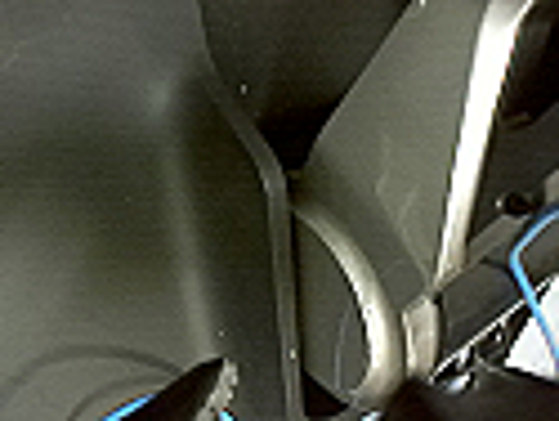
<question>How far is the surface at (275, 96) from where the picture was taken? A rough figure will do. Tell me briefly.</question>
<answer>Relative to the camera, the surface at (275, 96) sits at a depth of 24 cm.</answer>
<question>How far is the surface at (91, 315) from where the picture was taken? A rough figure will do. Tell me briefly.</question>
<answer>Relative to the camera, the surface at (91, 315) sits at a depth of 18 cm.</answer>
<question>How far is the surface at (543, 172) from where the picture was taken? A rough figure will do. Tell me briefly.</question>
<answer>Relative to the camera, the surface at (543, 172) sits at a depth of 12 cm.</answer>
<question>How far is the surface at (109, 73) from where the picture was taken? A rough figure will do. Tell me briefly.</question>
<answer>Relative to the camera, the surface at (109, 73) sits at a depth of 17 cm.</answer>
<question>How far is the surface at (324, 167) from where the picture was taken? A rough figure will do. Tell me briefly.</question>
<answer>Relative to the camera, the surface at (324, 167) sits at a depth of 17 cm.</answer>
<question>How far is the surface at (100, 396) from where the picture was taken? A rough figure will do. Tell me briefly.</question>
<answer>Relative to the camera, the surface at (100, 396) sits at a depth of 19 cm.</answer>
